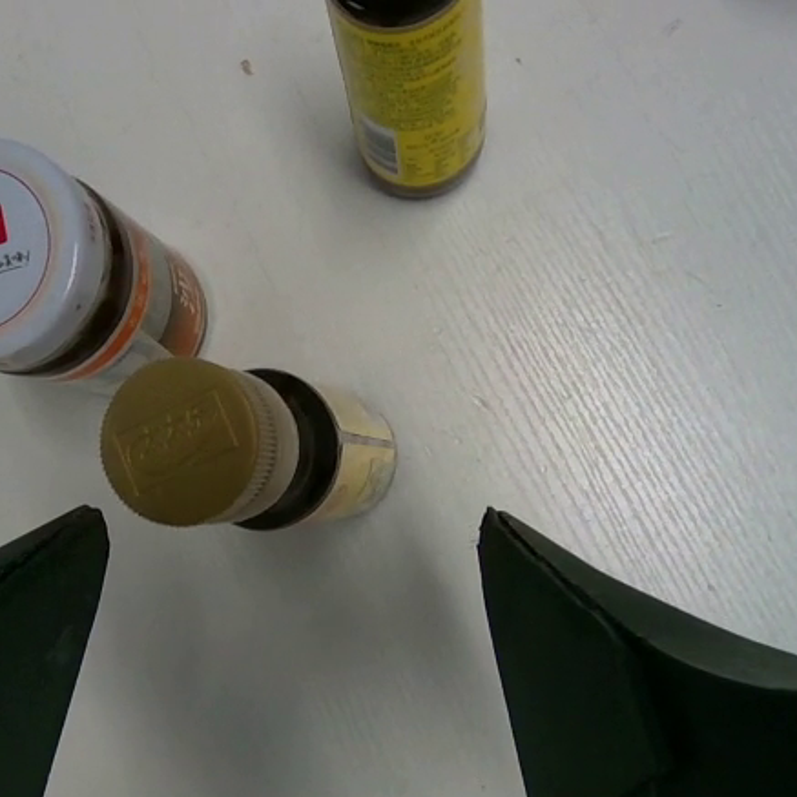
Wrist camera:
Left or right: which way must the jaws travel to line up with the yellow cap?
Left.
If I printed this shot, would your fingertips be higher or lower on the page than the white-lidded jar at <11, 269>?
Lower.
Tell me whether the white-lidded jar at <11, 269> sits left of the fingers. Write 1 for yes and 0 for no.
1
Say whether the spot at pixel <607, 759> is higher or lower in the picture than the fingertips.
Lower.
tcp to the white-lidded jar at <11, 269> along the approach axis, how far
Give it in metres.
About 0.072 meters.
